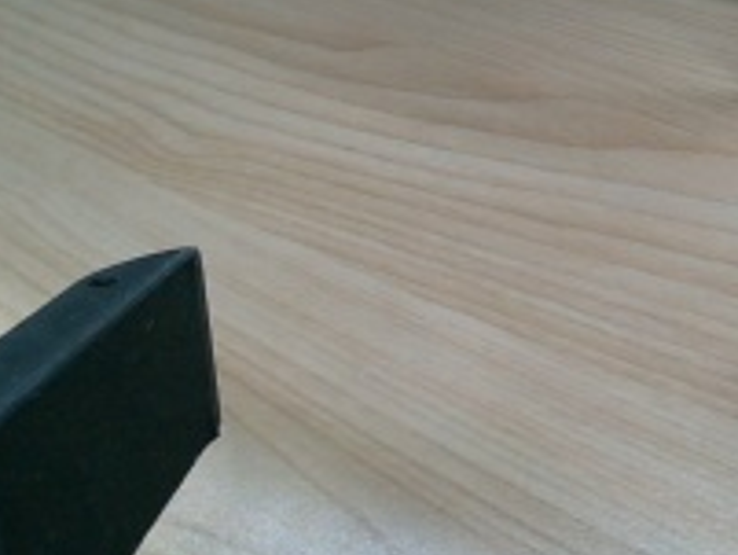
[request] Could you tell me how far apart the surface at (717,362) and the surface at (369,108) really are? Answer in metres. Digits only.
[reply] 0.152
[request] I'd like to know which is nearer the camera: the surface at (717,362) or the surface at (12,119).
[reply] surface at (717,362)
[request] the surface at (108,79) vs the surface at (361,189), which is further away
[reply] surface at (108,79)
[request] I want to know how far the surface at (218,9) is from the camera. Answer in metres. Digits only.
[reply] 0.348
[request] what is distance of the surface at (357,174) to the camera
Answer in metres. Digits only.
[reply] 0.255
[request] The surface at (369,108) — depth? Answer in metres. Digits only.
[reply] 0.285
[request] How far off is the surface at (361,189) from the surface at (357,174)? Answer in metres. Digits only.
[reply] 0.008
